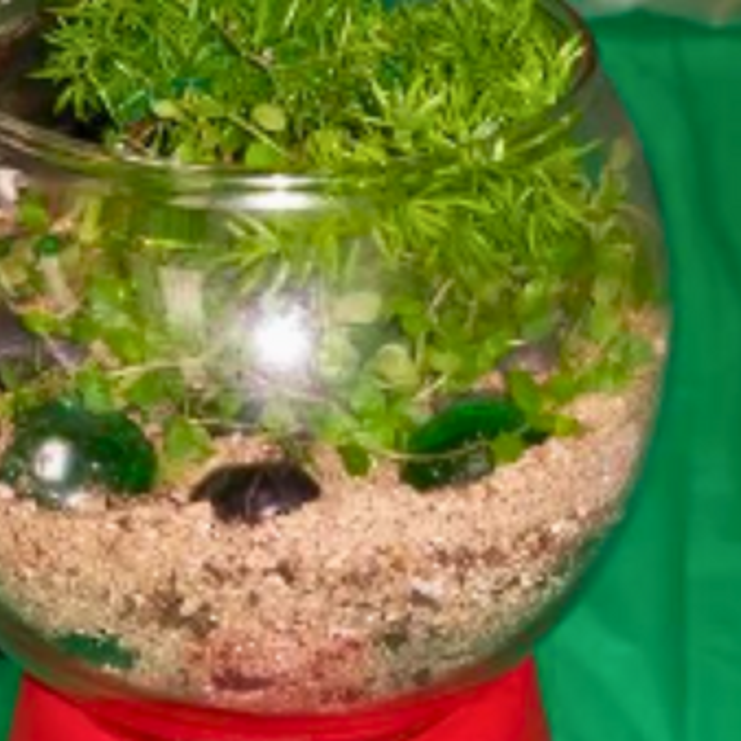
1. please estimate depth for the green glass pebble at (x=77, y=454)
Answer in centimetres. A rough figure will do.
~55 centimetres.
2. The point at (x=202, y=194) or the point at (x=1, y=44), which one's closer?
The point at (x=202, y=194).
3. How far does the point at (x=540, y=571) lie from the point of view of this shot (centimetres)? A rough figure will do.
~57 centimetres.
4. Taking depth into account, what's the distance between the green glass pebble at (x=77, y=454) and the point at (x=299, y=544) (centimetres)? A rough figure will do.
~5 centimetres.
